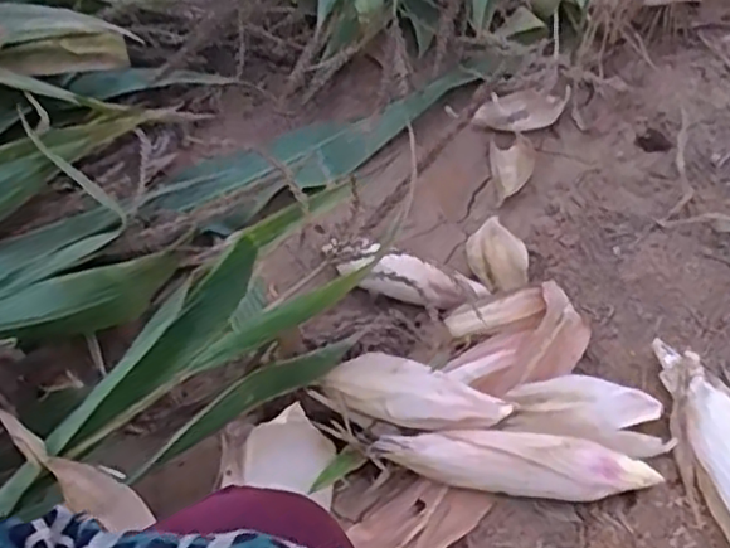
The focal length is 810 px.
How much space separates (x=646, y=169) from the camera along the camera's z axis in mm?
1132

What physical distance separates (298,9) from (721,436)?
89.0 cm

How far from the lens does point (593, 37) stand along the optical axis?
1222 millimetres

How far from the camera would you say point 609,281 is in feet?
3.272

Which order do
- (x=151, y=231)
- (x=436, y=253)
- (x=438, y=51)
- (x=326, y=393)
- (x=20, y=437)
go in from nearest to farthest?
(x=20, y=437) < (x=326, y=393) < (x=151, y=231) < (x=436, y=253) < (x=438, y=51)

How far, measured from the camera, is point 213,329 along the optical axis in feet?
2.637

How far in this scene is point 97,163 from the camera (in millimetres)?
1096

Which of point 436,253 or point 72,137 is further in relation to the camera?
point 436,253

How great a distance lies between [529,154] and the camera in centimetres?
118.5

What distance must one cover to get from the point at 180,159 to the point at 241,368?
383mm

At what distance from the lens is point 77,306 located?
90.6cm

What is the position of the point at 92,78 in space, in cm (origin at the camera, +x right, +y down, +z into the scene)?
(-38.1, -27.4, 116.2)

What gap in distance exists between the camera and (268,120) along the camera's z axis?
1221 millimetres

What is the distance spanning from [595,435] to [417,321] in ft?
0.883

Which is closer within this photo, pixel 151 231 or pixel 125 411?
pixel 125 411

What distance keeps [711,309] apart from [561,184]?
28.3 cm

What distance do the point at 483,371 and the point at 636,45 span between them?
0.730m

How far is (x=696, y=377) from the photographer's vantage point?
848mm

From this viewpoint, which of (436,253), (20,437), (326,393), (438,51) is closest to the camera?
(20,437)

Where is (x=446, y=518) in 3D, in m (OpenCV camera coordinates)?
(0.083, 0.249, 0.822)

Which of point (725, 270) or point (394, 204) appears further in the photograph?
point (725, 270)

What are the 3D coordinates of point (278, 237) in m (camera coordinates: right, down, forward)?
(-0.083, -0.035, 0.796)

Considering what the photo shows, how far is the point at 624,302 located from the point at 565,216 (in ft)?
0.554
